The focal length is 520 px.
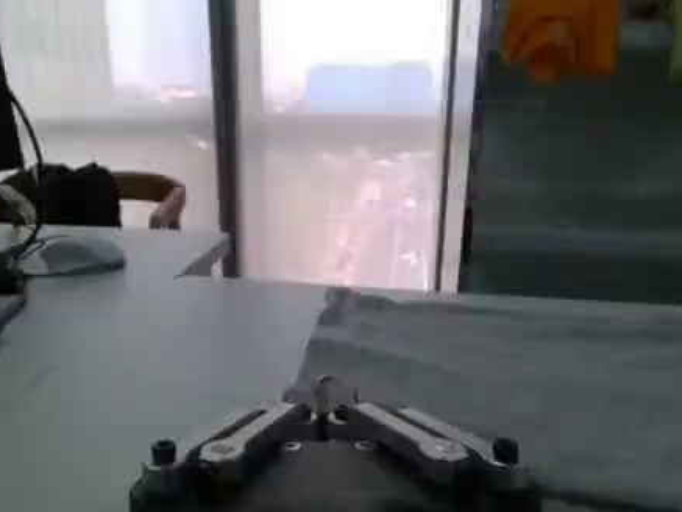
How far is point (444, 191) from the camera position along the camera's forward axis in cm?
143.3

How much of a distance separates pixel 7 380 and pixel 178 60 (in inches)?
60.01

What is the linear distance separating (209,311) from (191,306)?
0.022 meters

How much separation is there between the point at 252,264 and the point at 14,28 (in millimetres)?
1163

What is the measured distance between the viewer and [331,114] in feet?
5.325

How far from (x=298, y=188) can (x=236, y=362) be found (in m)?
1.359

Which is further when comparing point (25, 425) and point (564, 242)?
point (564, 242)

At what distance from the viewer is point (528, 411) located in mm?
331

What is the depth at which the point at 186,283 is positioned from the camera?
0.542m

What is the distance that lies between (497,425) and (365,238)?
4.612ft

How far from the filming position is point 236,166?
170.5 centimetres

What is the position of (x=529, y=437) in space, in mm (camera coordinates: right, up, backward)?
(107, -104, -304)

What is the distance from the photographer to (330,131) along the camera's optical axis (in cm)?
163.7

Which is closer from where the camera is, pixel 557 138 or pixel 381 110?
pixel 557 138

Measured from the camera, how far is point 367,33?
154.3 centimetres

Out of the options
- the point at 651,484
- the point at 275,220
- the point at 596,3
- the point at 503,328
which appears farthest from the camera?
the point at 275,220

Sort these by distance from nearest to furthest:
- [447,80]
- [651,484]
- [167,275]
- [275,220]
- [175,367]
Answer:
1. [651,484]
2. [175,367]
3. [167,275]
4. [447,80]
5. [275,220]

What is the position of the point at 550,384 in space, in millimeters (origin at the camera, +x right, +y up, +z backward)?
(141, -88, -363)

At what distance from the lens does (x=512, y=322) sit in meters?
0.465

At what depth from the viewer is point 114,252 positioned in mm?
602

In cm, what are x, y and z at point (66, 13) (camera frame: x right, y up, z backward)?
(-92.3, 81.6, -165.2)

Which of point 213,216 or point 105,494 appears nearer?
point 105,494

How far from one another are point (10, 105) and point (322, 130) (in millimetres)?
1008
